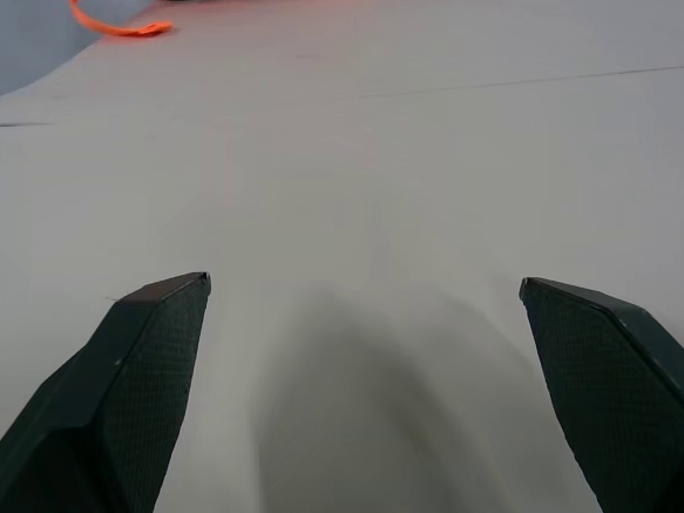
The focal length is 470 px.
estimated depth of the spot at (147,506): 68 mm
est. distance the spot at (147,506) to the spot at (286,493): 38 mm
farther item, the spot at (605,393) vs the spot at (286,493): The spot at (286,493)
